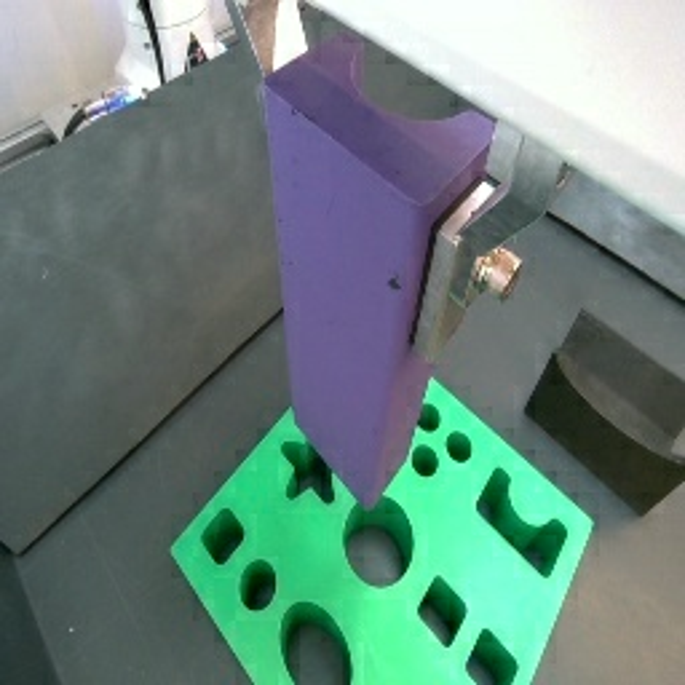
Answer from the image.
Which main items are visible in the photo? A purple block, metal gripper fingers, a green board with holes, a dark block with a curved recess, and dark grey panels.
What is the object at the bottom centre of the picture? It is a green board with variously shaped holes cut into it.
Now determine: the green board near (255, 549) or the tall purple column near (362, 242), which is farther from the camera? green board
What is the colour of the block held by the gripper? Purple.
